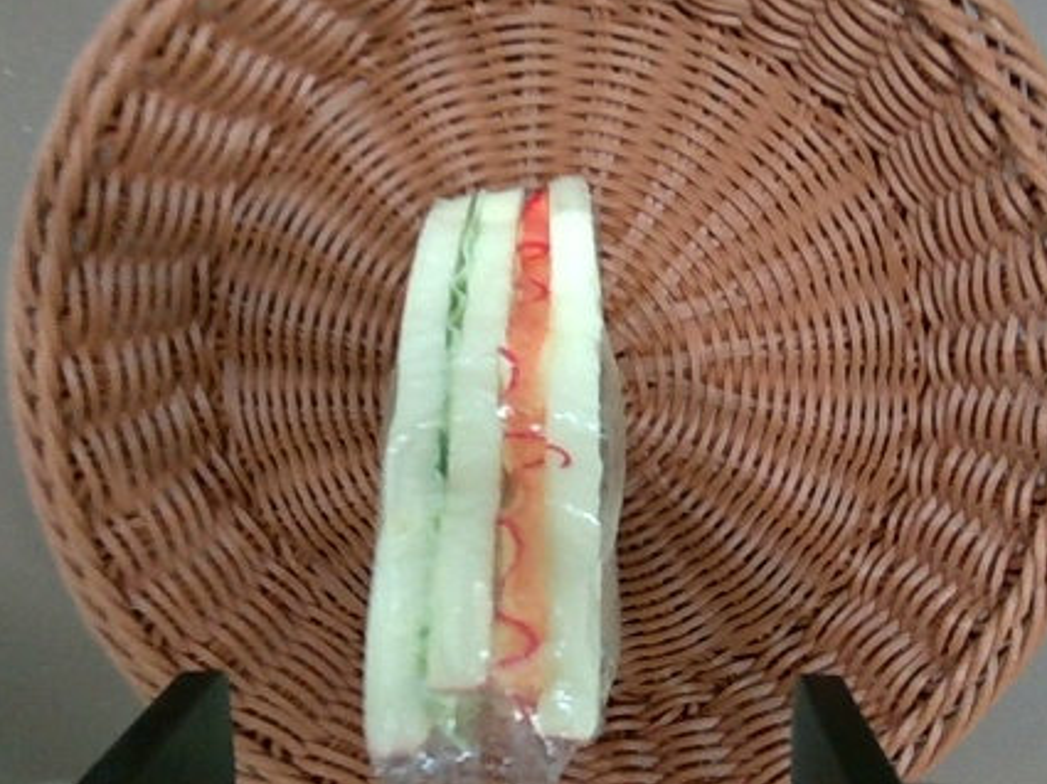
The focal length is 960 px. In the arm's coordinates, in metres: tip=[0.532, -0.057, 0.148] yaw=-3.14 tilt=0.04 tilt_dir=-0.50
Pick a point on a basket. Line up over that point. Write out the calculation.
Basket: at (858, 272)
Spot straight below the gripper: (535, 618)
Error right in the picture ≈ 0.087 m
Error up in the picture ≈ 0.067 m
Picture right, in the arm's axes = (cos(yaw), sin(yaw)) = (cos(-3.14), sin(-3.14)) = (-1.000, -0.002)
Picture up, in the arm's axes = (-sin(yaw), cos(yaw)) = (0.002, -1.000)
Move = error right × picture right + error up × picture up = 0.087 × (-1.000, -0.002) + 0.067 × (0.002, -1.000) = (-0.087, -0.067) m
New position = tip + move = (0.532, -0.057) + (-0.087, -0.067) = (0.445, -0.124) m
Length of the move = √((-0.087)² + (-0.067)²) = 0.110 m
Lined up to begin with (within 0.02 m)? 0.110 ≥ 0.02, so no
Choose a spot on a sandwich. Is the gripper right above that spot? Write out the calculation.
Sandwich: at (496, 494)
Spot straight below the gripper: (535, 618)
Error right in the picture ≈ -0.009 m
Error up in the picture ≈ 0.022 m
Picture right, in the arm's axes = (cos(yaw), sin(yaw)) = (cos(-3.14), sin(-3.14)) = (-1.000, -0.002)
Picture up, in the arm's axes = (-sin(yaw), cos(yaw)) = (0.002, -1.000)
Move = error right × picture right + error up × picture up = -0.009 × (-1.000, -0.002) + 0.022 × (0.002, -1.000) = (0.009, -0.022) m
New position = tip + move = (0.532, -0.057) + (0.009, -0.022) = (0.541, -0.079) m
Length of the move = √(0.009² + (-0.022)²) = 0.024 m
Lined up (within 0.02 m)? 0.024 ≥ 0.02, so no
